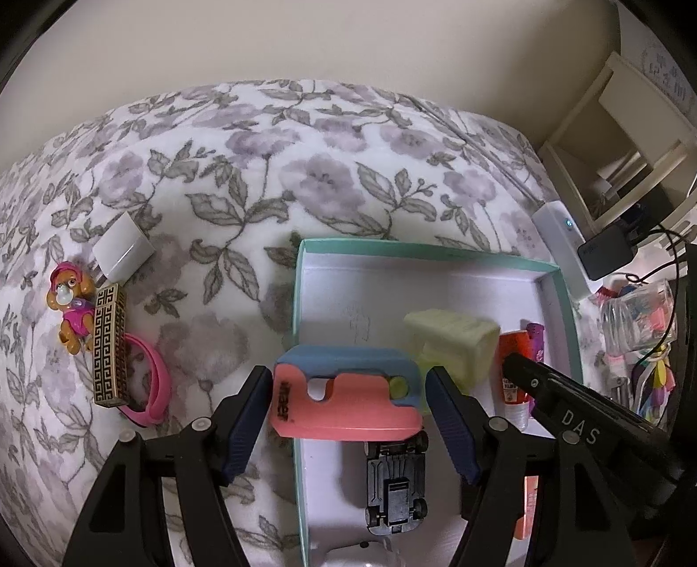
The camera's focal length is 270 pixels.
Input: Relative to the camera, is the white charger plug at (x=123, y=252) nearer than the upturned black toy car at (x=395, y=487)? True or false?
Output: False
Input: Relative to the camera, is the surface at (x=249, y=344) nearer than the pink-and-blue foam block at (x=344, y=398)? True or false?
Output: False
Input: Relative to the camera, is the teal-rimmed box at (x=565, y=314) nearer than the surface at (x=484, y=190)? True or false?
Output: True
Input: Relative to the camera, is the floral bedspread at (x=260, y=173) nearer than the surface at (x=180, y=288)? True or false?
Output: False
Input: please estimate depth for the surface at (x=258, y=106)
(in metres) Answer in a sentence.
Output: The distance between the lens and the surface at (x=258, y=106) is 0.251 m.
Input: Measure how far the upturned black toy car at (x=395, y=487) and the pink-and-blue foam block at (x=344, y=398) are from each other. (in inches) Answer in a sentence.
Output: Measured in 3D, the distance from the upturned black toy car at (x=395, y=487) to the pink-and-blue foam block at (x=344, y=398) is 2.6 in.
